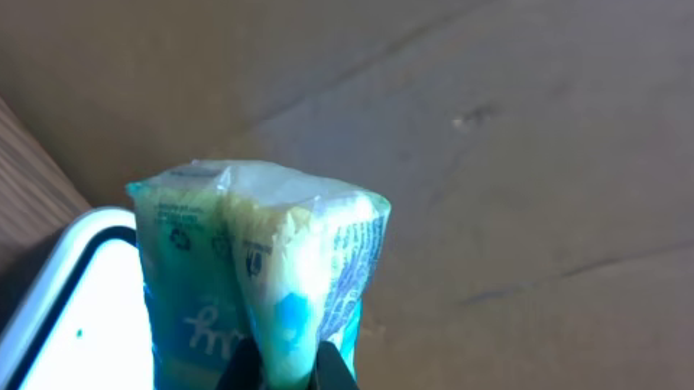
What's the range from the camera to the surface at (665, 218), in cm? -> 22.1 centimetres
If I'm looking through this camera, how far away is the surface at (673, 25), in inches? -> 7.3 inches
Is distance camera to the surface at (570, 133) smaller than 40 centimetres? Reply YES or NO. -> YES
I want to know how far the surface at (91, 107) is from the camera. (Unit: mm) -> 256 millimetres
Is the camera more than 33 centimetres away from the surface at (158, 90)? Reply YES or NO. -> NO
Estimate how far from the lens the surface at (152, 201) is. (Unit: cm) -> 9.1 centimetres
